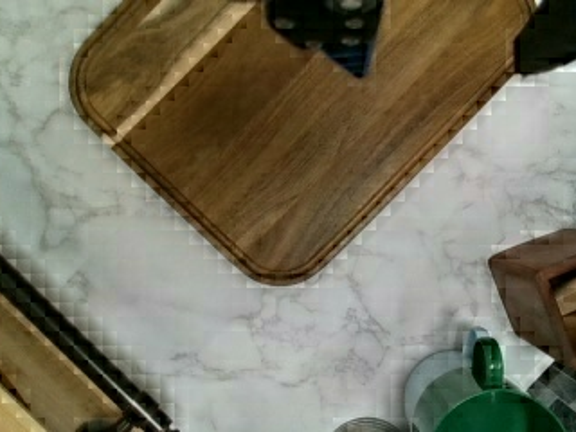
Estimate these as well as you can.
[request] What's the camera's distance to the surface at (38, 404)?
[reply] 46.9 centimetres
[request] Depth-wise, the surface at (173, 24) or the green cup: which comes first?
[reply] The green cup
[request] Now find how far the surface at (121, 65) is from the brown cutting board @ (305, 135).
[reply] 18.9 centimetres
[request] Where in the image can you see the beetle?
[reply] Beetle not visible
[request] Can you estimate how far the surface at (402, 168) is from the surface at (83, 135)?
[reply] 31.1 centimetres
